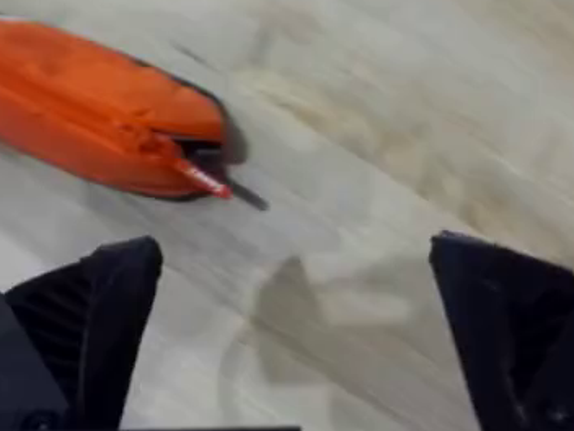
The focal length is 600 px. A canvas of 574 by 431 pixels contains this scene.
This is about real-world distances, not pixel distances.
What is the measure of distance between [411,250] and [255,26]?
0.191 m

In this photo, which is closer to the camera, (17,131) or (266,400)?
(17,131)

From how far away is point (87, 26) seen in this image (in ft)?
1.421

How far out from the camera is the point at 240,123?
417mm

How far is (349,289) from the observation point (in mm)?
401

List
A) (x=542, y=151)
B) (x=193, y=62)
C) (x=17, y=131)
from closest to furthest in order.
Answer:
(x=17, y=131)
(x=542, y=151)
(x=193, y=62)

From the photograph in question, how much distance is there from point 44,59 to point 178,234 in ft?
0.460

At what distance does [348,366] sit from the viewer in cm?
39.7

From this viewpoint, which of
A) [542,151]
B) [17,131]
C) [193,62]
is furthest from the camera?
[193,62]

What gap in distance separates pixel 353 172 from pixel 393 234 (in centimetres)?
5.0

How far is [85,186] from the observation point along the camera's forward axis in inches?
16.69

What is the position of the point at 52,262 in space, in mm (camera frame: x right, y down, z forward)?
(-165, 33, 422)

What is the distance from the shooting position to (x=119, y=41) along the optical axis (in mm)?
430

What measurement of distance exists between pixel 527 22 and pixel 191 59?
9.23 inches

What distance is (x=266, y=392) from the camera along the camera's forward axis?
401 millimetres

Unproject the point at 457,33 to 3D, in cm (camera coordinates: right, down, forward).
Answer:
(11.8, -12.6, 40.9)

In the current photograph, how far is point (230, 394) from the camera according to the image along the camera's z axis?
40.3 centimetres

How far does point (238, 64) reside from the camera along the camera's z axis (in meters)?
0.421

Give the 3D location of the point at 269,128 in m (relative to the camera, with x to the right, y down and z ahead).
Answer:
(-0.012, -0.061, 0.415)

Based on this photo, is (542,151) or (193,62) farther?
(193,62)

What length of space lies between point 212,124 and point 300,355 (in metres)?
0.163

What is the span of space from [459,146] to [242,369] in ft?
0.691
